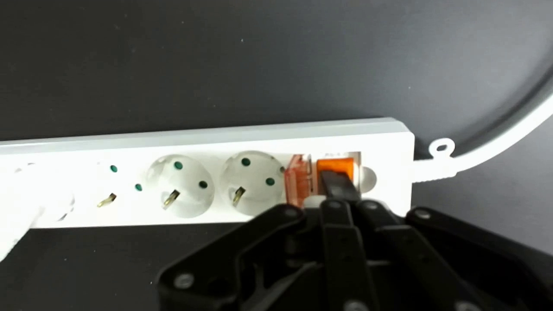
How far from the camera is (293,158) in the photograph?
0.555 ft

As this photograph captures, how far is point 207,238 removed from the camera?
0.23 metres

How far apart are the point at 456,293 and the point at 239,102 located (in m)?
0.16

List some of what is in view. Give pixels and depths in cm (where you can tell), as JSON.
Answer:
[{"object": "orange switch", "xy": [335, 164], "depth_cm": 16.8}, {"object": "thick white cable", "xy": [510, 143]}, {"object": "white plug", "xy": [17, 211], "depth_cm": 19.2}]

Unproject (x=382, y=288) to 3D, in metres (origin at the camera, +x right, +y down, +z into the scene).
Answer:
(0.028, 0.036, 0.086)

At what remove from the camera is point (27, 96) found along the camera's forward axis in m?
0.21

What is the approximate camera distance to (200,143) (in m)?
0.18

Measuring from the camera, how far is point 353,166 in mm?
168

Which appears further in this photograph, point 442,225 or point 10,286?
point 10,286

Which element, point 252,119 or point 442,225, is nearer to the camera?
point 442,225

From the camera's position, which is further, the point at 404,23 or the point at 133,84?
the point at 133,84

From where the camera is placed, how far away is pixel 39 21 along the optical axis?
198 millimetres

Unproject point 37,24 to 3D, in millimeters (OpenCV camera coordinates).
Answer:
(-151, -83, 199)

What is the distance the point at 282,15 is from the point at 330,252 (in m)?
0.14

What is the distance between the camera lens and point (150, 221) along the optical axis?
0.20 meters

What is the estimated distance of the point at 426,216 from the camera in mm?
119

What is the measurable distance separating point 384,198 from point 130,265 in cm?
19.6

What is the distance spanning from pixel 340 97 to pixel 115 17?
145 millimetres
